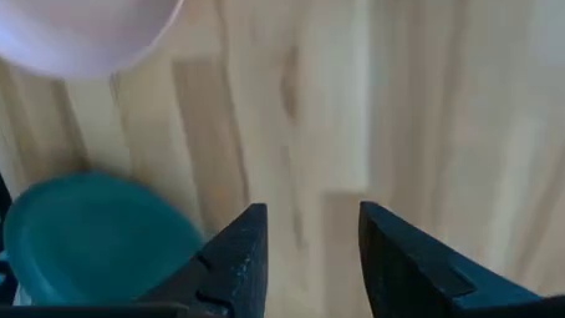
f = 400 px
Query: Report the depth value at the spot at [495, 294].
[A] 0.061 m
[B] 0.022 m
[C] 0.101 m
[D] 0.037 m
Result: A
Query: Report the depth value at the spot at [25, 206].
[A] 2.047 m
[B] 0.328 m
[C] 0.604 m
[D] 1.112 m
Result: B
Query: Report the depth value at the spot at [172, 182].
[A] 0.657 m
[B] 0.156 m
[C] 0.320 m
[D] 1.348 m
Result: C
